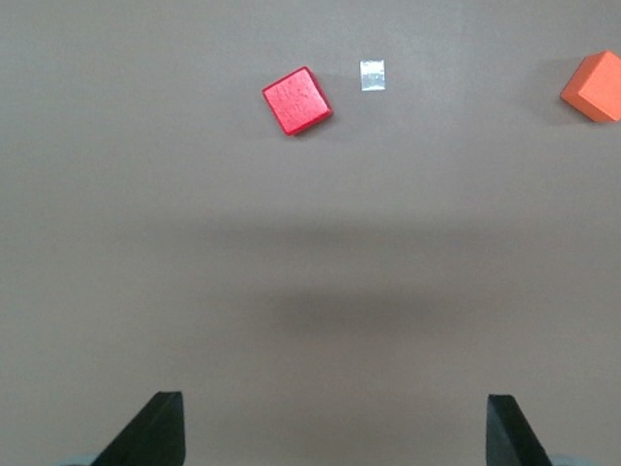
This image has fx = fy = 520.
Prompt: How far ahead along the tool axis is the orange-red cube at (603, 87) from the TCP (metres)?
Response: 0.337 m

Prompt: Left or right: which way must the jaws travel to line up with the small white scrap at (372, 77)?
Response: Right

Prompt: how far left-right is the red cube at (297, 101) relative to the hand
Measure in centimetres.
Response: 5.9 cm left

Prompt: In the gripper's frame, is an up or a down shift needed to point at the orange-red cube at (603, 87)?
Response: Up

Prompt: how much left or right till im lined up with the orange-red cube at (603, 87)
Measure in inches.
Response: 9.1 in right

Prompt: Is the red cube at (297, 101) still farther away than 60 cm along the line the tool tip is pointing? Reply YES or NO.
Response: NO

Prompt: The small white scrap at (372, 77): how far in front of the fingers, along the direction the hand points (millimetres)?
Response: 383 mm

